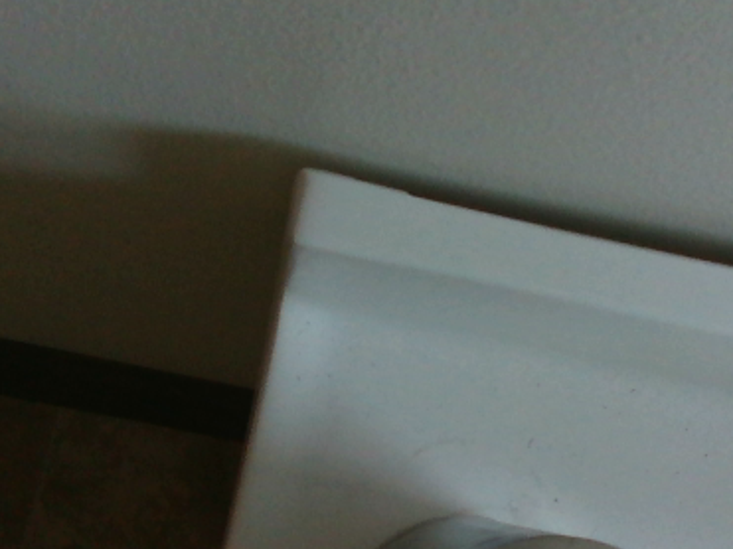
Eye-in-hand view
<question>How far off is the point at [360, 316] from whoever took this picture, in cm? A rough figure will do.</question>
<answer>35</answer>
<question>Which lies at the greater depth: the point at [267, 48] or the point at [78, 87]?</question>
<answer>point at [78, 87]</answer>
<question>Looking at this photo, would you say the point at [520, 72] is nearer to the camera than the point at [40, 368]? Write 1 for yes and 0 for no.</question>
<answer>1</answer>
<question>Check the photo: how much farther is the point at [496, 482] than the point at [467, 87], in cm? A rough figure will do.</question>
<answer>11</answer>
